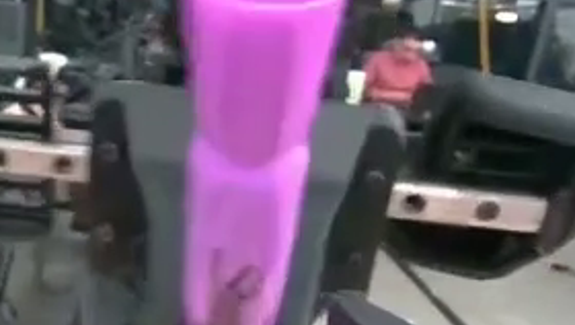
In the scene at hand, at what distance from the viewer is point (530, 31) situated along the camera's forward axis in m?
5.17

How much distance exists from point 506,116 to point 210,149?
0.11 meters

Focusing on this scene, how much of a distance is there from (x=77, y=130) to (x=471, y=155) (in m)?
0.11

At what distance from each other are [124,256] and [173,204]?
1.49 inches

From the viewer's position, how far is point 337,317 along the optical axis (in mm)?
104

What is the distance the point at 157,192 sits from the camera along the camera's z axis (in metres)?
0.15

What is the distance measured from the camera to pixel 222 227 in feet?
0.36

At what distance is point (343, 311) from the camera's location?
10.3 cm

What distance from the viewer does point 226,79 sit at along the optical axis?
0.10 m

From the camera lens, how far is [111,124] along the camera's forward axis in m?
0.17

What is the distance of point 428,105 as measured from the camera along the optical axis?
20.2 cm

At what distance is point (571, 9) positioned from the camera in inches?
203.53

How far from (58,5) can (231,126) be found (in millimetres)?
4278

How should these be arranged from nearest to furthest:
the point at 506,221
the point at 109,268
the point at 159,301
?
1. the point at 159,301
2. the point at 109,268
3. the point at 506,221

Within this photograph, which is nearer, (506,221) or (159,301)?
(159,301)

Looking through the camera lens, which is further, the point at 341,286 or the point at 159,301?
the point at 341,286

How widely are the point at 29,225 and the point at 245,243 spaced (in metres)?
0.11

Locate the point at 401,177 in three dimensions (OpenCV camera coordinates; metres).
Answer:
(0.031, 0.005, 0.200)

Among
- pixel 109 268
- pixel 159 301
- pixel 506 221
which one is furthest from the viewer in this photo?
pixel 506 221

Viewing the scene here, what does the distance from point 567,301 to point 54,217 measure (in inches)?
163.43

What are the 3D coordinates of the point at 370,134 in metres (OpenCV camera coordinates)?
(0.019, -0.007, 0.172)

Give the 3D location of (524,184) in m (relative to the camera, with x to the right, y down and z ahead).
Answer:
(0.065, 0.007, 0.205)
